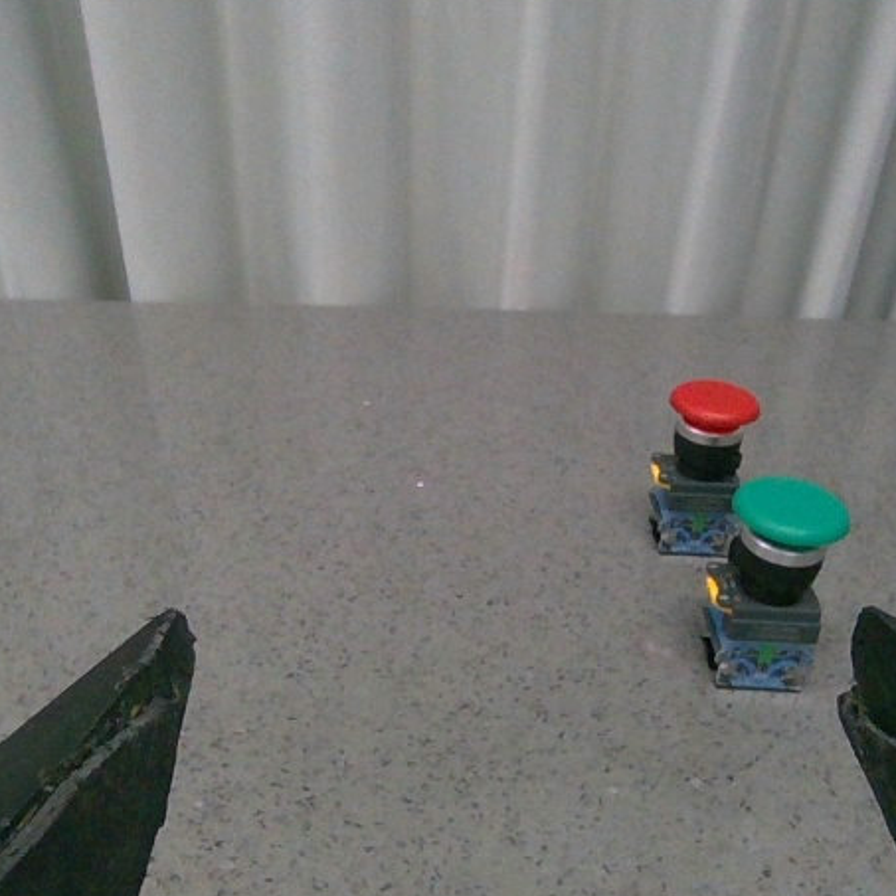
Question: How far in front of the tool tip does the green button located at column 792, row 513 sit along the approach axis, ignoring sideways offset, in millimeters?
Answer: 142

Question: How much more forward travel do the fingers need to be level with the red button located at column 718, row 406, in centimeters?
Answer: 22.3

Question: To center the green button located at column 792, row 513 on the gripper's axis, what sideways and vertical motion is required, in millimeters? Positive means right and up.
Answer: (110, -79)

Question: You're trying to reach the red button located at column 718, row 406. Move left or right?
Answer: right

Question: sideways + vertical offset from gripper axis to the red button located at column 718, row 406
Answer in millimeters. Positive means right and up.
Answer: (111, -80)

